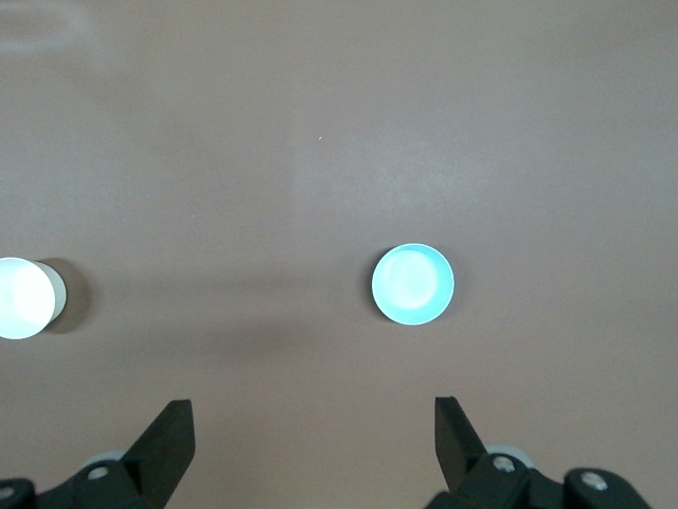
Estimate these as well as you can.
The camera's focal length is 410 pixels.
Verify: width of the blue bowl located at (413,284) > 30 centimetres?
No

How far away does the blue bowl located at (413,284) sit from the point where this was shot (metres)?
Maybe 0.64 metres.

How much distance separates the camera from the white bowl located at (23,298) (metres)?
It's about 0.60 metres away.

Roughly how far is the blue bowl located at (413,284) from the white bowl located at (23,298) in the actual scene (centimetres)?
Estimated: 59 centimetres.

